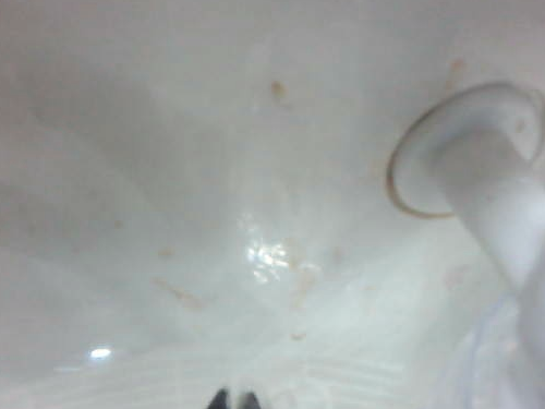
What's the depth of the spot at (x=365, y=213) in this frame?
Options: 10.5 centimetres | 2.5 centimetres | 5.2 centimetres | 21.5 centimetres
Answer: 10.5 centimetres
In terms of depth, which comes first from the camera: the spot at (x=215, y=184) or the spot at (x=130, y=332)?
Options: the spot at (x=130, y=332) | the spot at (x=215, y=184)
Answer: the spot at (x=215, y=184)
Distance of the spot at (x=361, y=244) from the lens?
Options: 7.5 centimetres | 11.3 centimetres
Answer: 11.3 centimetres
